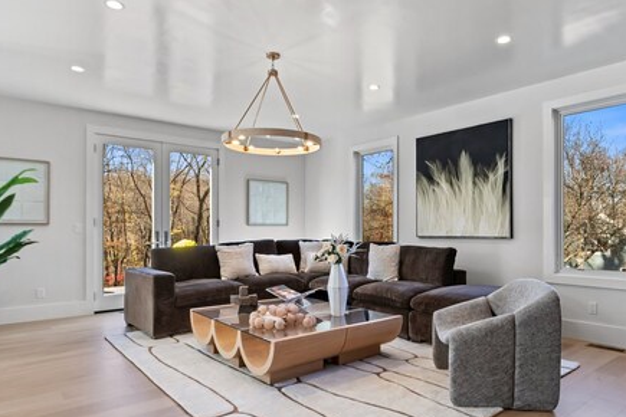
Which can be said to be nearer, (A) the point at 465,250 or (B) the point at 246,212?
(A) the point at 465,250

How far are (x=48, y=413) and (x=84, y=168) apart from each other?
145 inches

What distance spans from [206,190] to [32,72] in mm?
2581

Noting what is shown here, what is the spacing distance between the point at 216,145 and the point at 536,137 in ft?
14.4

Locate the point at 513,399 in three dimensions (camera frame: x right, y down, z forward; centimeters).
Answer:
(119, 114, 239)

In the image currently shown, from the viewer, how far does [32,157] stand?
5.35 meters

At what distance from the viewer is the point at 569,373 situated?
295cm

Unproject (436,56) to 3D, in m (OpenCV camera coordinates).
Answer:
(1.09, -1.32, 3.67)

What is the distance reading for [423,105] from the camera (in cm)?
509

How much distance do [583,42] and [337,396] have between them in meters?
3.29

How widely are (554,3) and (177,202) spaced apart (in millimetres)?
5086

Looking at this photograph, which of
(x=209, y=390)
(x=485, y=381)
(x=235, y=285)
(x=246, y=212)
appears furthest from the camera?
(x=246, y=212)

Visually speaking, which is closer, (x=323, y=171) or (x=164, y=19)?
(x=164, y=19)

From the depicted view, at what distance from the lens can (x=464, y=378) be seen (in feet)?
7.95

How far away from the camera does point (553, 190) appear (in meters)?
4.08

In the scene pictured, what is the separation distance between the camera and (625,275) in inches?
143

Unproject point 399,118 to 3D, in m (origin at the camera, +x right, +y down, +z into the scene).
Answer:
(1.18, -1.21, 5.72)

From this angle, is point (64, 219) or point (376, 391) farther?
point (64, 219)

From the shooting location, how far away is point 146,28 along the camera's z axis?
3.35m

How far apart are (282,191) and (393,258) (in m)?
2.81

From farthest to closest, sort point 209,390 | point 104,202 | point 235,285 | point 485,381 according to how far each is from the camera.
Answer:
point 104,202
point 235,285
point 209,390
point 485,381

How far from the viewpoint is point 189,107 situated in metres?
5.43

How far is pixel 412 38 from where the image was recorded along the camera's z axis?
11.0 ft
